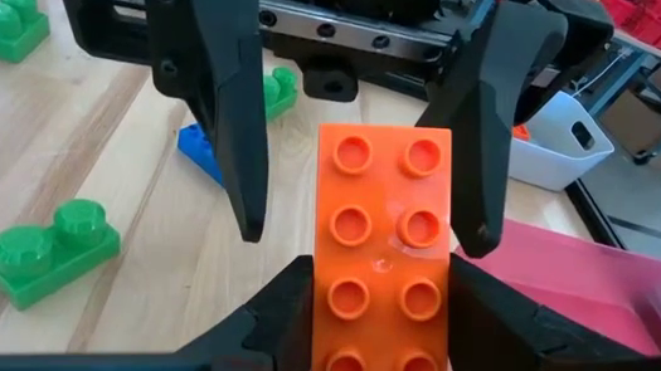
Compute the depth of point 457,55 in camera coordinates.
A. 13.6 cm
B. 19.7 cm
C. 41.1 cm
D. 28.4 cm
A
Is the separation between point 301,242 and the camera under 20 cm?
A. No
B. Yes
A
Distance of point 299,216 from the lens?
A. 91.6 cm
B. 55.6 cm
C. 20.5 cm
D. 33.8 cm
D
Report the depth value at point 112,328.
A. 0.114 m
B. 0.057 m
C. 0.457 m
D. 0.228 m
D
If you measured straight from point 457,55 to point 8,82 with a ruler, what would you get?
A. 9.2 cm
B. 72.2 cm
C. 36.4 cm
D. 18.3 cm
C
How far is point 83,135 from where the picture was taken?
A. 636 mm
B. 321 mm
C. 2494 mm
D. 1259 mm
B
